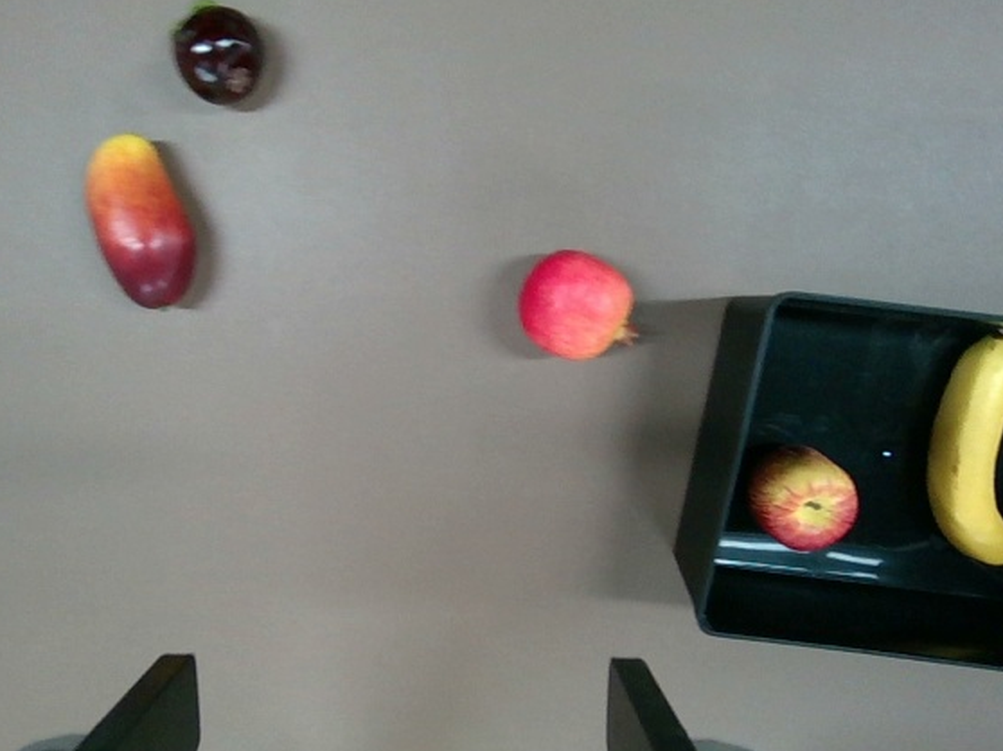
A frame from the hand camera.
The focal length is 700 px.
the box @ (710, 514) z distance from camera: 0.49 m
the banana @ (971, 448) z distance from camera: 0.51 m
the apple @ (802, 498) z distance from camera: 0.50 m
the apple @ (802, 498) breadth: 0.08 m
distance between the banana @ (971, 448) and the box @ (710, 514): 0.21 m
